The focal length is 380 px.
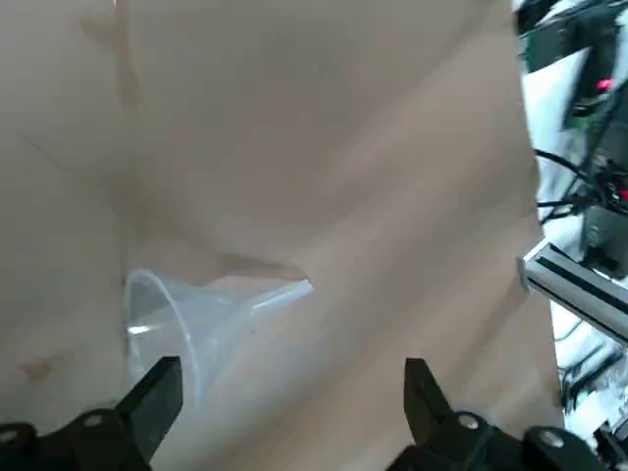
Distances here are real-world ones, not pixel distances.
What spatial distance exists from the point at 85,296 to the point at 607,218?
0.54 m

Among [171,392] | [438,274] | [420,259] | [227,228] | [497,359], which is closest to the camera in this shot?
[171,392]

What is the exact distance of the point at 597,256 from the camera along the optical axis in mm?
503

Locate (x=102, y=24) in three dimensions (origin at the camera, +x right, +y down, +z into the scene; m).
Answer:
(-0.096, -0.097, 0.169)

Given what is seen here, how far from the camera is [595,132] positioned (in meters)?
0.39

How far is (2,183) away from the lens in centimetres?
18.0

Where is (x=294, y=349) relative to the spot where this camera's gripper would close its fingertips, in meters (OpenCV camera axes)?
(-0.010, 0.045, 0.178)

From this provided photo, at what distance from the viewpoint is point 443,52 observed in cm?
26.0

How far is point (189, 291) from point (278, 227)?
0.243ft

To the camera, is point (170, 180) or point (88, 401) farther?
point (88, 401)

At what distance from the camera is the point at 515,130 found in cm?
33.3

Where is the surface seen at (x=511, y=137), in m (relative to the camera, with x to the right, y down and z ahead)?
(0.173, -0.091, 0.335)

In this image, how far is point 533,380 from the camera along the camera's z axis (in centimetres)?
67.6

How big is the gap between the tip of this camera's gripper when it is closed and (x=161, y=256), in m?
0.12

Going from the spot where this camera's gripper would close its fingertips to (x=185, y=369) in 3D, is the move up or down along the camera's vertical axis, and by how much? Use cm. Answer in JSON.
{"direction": "down", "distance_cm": 4.7}

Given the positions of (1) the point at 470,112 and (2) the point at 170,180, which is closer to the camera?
(2) the point at 170,180

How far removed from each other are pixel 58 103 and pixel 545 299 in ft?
1.93

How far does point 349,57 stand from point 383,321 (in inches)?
9.59

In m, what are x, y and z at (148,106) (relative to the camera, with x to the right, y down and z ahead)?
(-0.085, -0.069, 0.193)

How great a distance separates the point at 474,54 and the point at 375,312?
0.752ft

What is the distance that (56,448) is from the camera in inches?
3.68

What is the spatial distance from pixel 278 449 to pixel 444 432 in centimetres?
35.7

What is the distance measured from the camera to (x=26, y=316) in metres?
0.21

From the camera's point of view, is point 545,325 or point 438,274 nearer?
point 438,274

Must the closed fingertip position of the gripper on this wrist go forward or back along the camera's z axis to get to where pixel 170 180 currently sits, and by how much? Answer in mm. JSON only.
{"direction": "forward", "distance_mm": 60}

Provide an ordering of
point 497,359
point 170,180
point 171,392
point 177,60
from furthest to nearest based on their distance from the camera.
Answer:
point 497,359, point 170,180, point 177,60, point 171,392

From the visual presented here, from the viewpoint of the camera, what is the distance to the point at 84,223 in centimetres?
20.5
